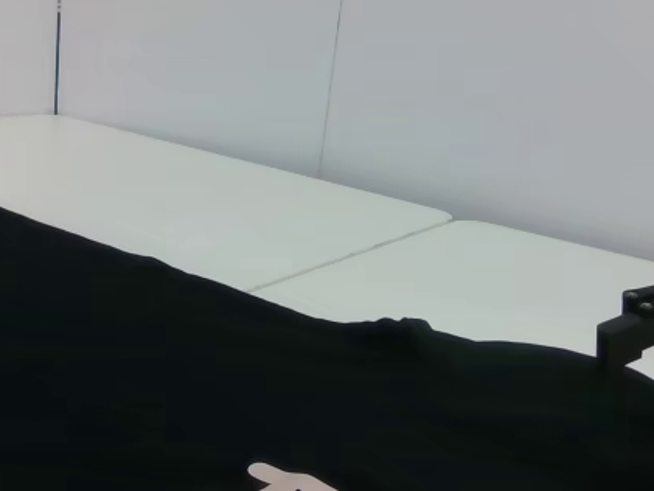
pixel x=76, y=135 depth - 1028 mm
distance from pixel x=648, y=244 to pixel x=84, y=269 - 497 mm
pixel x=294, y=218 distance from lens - 825 mm
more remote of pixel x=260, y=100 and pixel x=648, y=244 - Pixel x=260, y=100
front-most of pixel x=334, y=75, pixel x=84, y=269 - Pixel x=84, y=269
